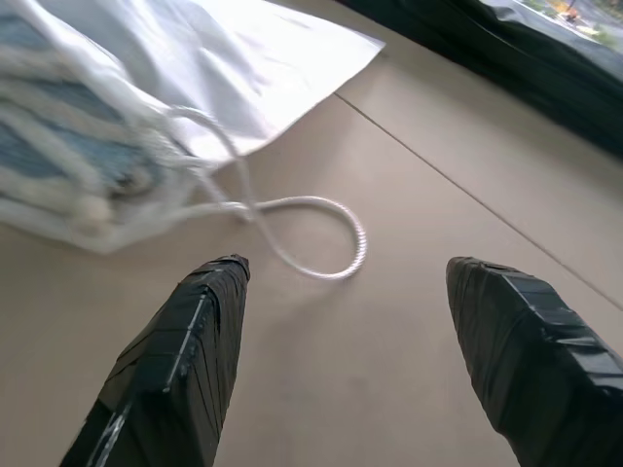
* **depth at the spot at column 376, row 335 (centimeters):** 13.6
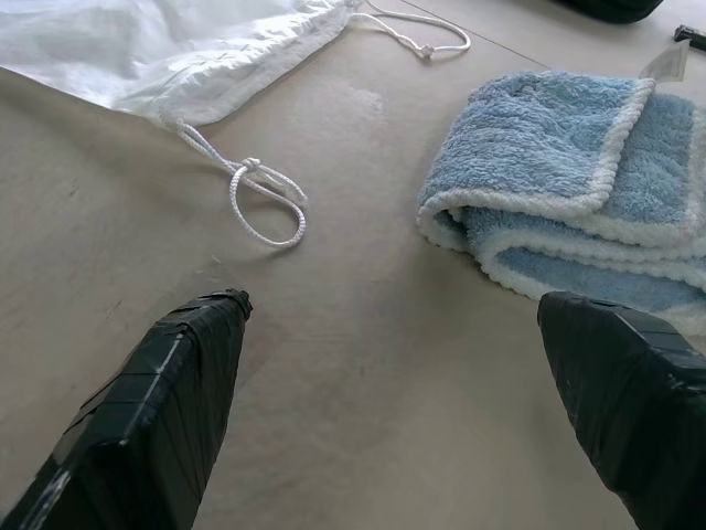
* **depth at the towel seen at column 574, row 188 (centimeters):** 15.1
